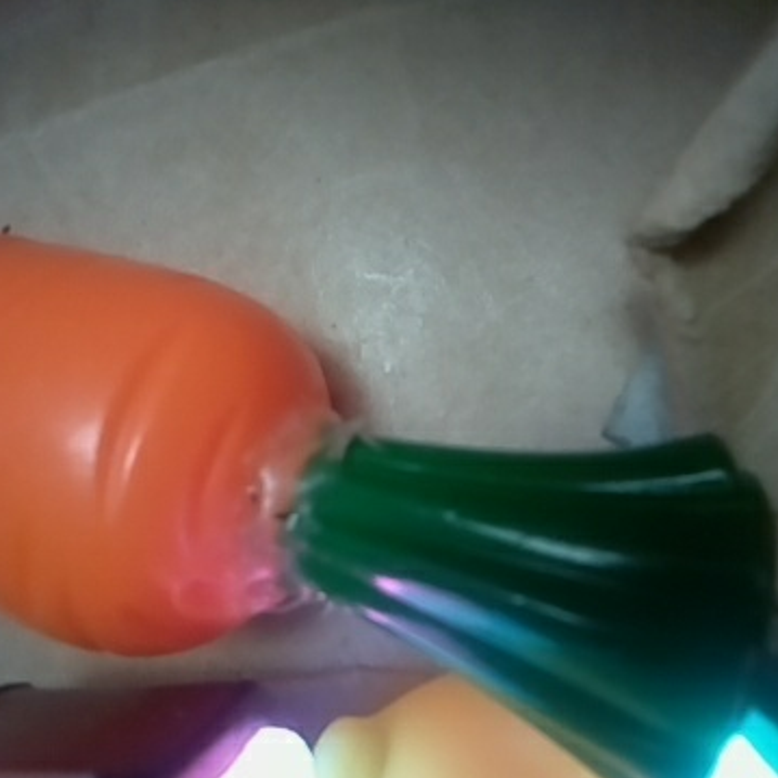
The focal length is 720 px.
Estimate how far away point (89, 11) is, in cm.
6.9
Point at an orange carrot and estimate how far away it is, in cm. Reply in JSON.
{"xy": [76, 432], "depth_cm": 4.9}
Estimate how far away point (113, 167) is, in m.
0.071
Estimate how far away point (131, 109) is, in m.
0.070
